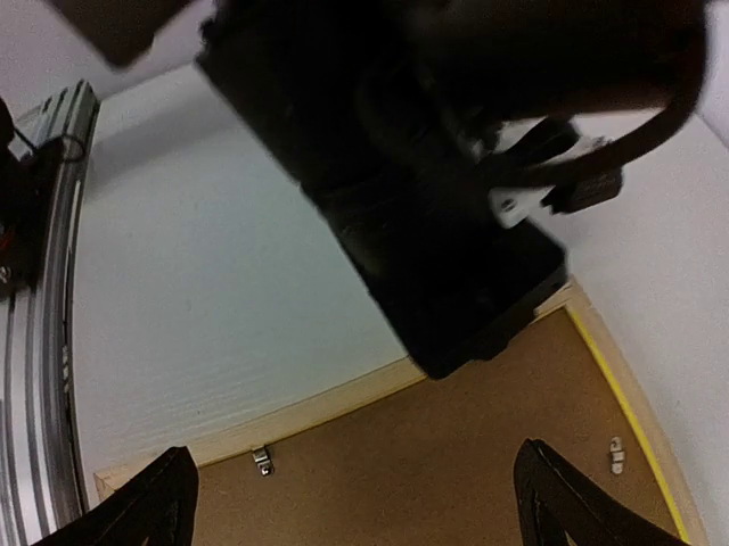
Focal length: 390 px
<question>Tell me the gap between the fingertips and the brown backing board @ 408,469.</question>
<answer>About 108 millimeters.</answer>
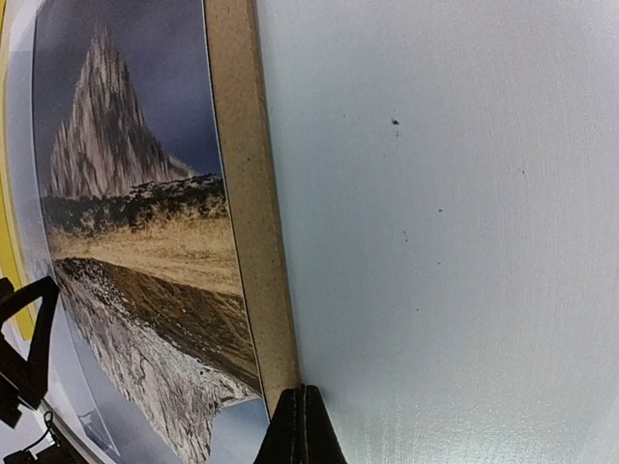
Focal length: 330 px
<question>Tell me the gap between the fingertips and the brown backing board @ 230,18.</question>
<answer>About 112 millimeters.</answer>
